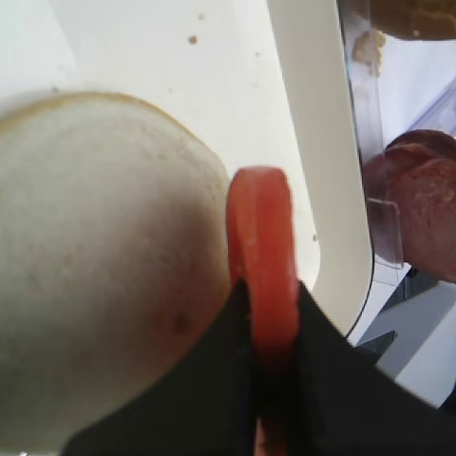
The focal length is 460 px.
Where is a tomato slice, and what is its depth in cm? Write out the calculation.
Location: (259, 201)
Edge pixels: (255, 167), (271, 369)
Size in pixels = sqrt((271 - 255)^2 + (369 - 167)^2) = 203 px
Actual size ≈ 4.1 cm
Distance = focal length * actual size / size in pixels = 460 * 4.1 / 203 = 9.3 cm
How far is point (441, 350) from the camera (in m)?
0.39
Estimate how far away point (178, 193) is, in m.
0.13
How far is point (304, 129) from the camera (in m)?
0.19
